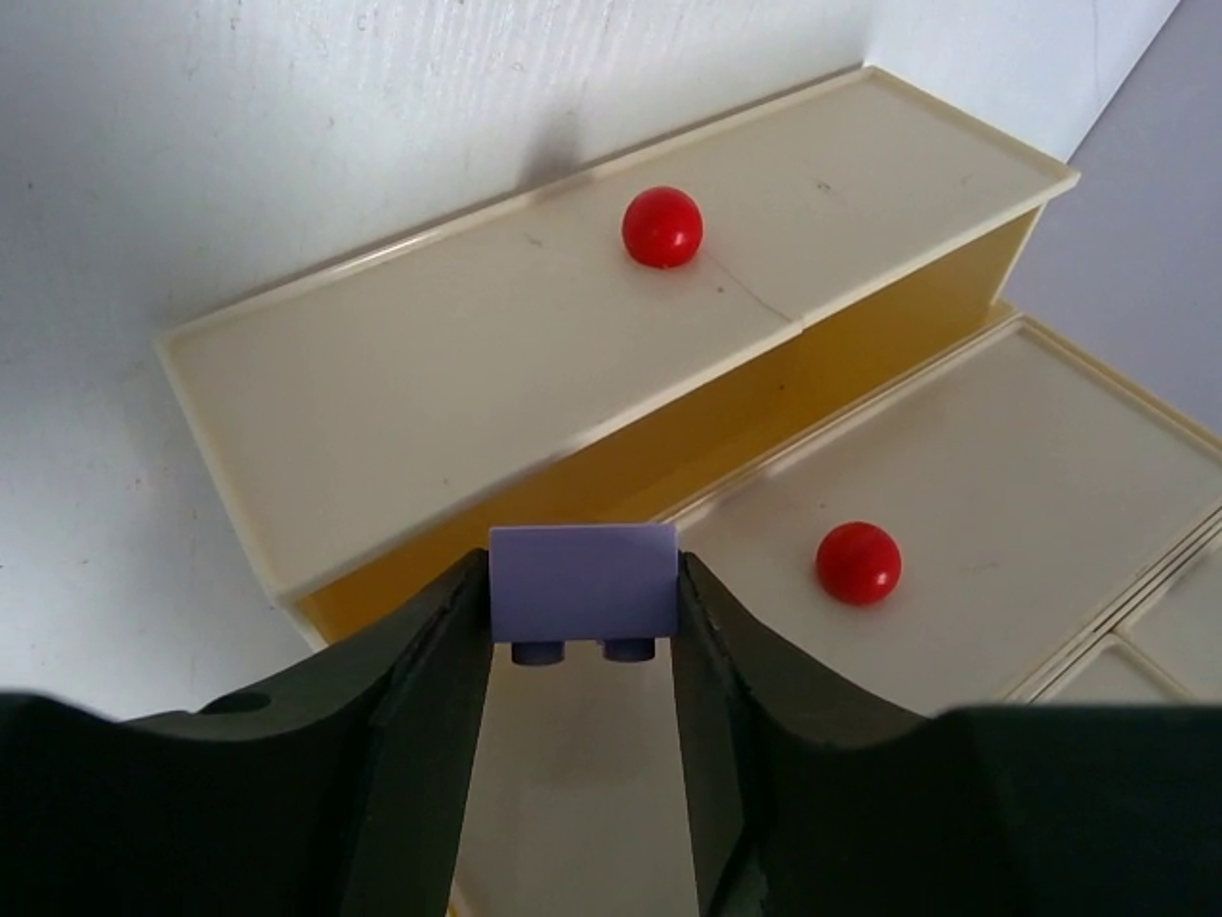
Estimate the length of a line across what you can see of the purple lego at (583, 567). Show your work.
True size ~ 1.9 cm
Edges: (582, 527), (585, 639)
Size in the image = sqrt((585 - 582)**2 + (639 - 527)**2) = 112 px
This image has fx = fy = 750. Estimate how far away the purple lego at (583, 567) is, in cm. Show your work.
Distance = focal length * true size / size in the image = 750 * 1.9 / 112 = 12.7 cm
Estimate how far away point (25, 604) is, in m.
0.191
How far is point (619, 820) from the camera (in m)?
0.142
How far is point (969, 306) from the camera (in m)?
0.236
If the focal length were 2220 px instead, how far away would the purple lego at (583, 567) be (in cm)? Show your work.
Distance = focal length * true size / size in the image = 2220 * 1.9 / 112 = 37.7 cm
